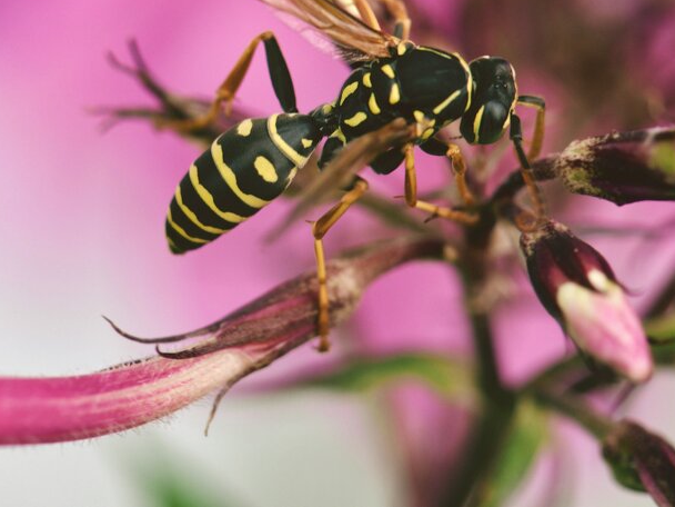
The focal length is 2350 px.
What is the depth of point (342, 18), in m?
0.10
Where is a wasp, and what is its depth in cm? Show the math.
Location: (361, 109)
Endpoints: (177, 125), (536, 97)
Size in pixels = sqrt((536 - 177)^2 + (125 - 97)^2) = 360 px
Actual size ≈ 1.5 cm
Depth = focal length * actual size / size in pixels = 2350 * 1.5 / 360 = 9.8 cm
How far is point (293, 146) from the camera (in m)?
0.10
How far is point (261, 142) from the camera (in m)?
0.10
